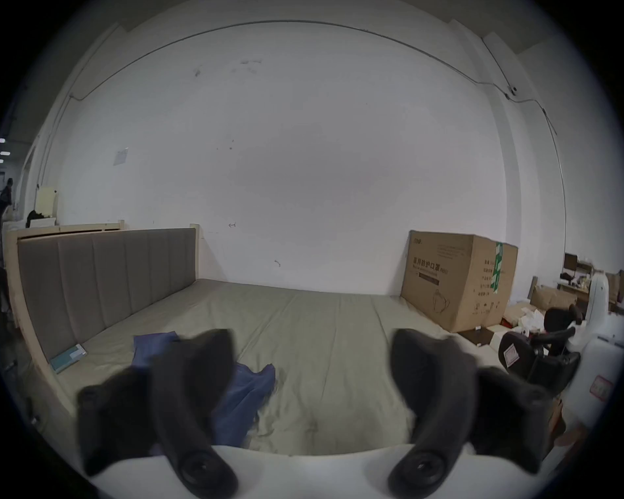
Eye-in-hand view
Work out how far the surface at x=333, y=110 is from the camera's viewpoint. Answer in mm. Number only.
1117
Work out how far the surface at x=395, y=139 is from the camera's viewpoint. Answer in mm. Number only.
1156
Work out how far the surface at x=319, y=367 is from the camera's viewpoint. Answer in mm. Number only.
494
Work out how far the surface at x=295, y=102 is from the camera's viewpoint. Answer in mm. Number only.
1095
